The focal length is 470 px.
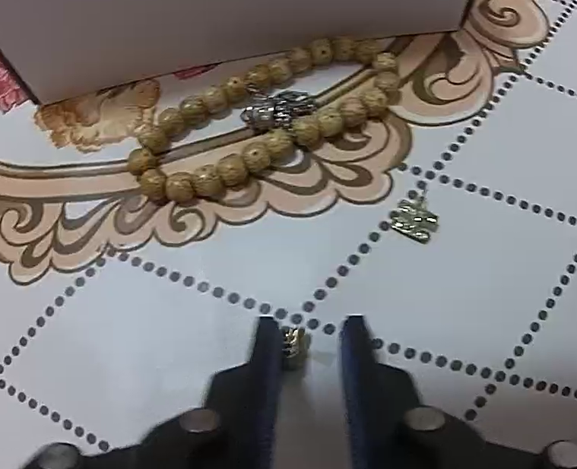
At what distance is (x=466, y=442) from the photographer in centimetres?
7.2

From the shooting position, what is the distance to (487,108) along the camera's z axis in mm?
154

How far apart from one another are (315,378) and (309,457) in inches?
0.89

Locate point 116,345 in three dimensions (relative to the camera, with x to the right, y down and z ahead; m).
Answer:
(-0.052, 0.034, 0.132)

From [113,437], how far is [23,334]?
46 millimetres

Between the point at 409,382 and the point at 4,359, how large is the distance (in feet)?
0.416

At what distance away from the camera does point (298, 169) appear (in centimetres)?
14.9

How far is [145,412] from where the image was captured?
0.411ft

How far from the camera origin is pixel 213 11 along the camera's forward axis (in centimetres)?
14.0

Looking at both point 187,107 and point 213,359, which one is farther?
point 187,107

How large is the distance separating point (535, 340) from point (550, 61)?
11.5 centimetres

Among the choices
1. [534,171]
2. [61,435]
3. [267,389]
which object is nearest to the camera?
[267,389]

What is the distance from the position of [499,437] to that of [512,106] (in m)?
0.115

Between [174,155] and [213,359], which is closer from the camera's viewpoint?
[213,359]

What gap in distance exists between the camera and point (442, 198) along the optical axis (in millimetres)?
143

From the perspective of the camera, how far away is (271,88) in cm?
16.1

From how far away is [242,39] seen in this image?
156 millimetres

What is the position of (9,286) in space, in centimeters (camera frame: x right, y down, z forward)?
(-9.6, 1.9, 14.0)

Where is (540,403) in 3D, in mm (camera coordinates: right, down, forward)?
(75, 52, 119)

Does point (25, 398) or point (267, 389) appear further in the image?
point (25, 398)

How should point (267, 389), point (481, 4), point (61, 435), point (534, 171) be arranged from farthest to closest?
point (481, 4) > point (534, 171) > point (61, 435) > point (267, 389)

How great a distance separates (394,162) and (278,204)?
0.040 meters

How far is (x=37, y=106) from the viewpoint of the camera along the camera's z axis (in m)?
0.165
